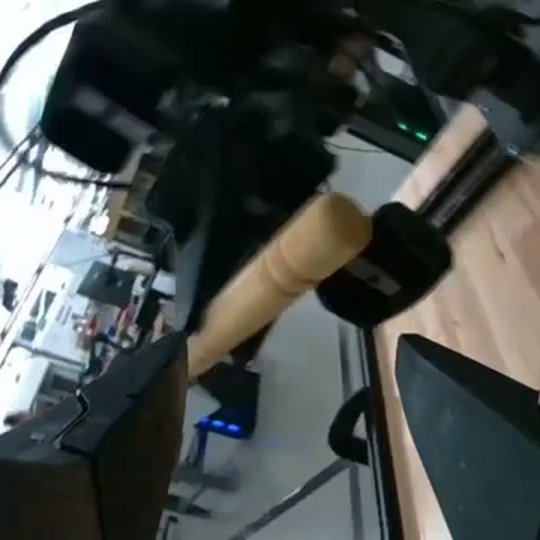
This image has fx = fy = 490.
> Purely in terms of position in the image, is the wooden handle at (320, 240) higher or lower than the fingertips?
higher
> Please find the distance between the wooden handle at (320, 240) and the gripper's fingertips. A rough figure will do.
0.03 metres
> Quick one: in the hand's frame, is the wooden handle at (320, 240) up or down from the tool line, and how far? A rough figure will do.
0.02 metres up
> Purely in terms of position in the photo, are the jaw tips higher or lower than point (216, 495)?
higher
